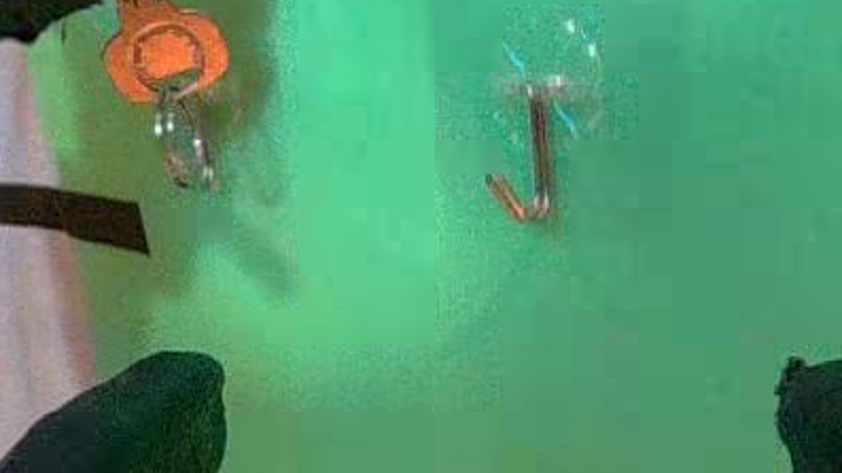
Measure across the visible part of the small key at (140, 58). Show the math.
Actual size: about 2.4 cm
Edges: (115, 85), (188, 11)
Size in the image = sqrt((188 - 115)^2 + (85 - 11)^2) = 104 px
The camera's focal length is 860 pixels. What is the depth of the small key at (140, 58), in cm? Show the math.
Depth = focal length * actual size / size in the image = 860 * 2.4 / 104 = 19.8 cm
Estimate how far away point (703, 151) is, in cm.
15.3
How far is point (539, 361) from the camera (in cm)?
19.4
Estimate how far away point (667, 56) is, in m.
0.152
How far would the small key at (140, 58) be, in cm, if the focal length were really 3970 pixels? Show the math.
Depth = focal length * actual size / size in the image = 3970 * 2.4 / 104 = 91.6 cm
